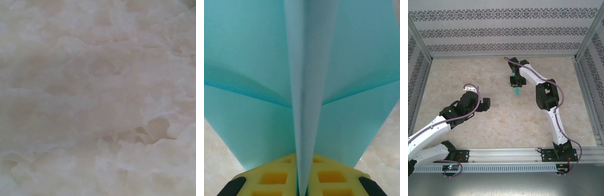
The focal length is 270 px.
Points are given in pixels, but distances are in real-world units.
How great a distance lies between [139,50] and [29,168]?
179 mm

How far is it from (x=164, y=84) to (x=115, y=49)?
0.071m

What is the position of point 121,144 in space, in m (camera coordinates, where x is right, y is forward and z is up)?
(0.024, 0.278, -0.048)

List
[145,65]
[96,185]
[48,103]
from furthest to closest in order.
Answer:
1. [145,65]
2. [48,103]
3. [96,185]

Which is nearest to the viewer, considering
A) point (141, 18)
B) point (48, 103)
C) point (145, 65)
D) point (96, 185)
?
point (96, 185)

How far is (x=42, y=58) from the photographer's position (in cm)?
30.1

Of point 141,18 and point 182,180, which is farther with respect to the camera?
point 141,18

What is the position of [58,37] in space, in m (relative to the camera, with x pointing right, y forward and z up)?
(-0.046, 0.314, 0.072)

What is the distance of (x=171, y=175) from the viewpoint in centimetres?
27.3

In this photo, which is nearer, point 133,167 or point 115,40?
point 133,167

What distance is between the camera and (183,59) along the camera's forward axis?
0.325 metres

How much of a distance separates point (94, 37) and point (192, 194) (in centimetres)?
20.3

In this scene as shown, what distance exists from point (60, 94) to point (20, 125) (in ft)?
0.169

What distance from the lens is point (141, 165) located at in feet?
0.897

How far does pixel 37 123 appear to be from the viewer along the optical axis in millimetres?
275

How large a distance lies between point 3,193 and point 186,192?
0.575ft

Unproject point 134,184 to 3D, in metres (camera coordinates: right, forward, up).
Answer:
(0.036, 0.266, -0.084)

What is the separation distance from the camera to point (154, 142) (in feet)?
0.930

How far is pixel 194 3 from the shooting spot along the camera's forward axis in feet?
1.180

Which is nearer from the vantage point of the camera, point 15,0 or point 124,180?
point 124,180

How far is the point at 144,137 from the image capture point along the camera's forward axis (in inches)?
11.18

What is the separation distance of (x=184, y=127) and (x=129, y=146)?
0.066 metres

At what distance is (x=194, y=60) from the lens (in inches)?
12.84
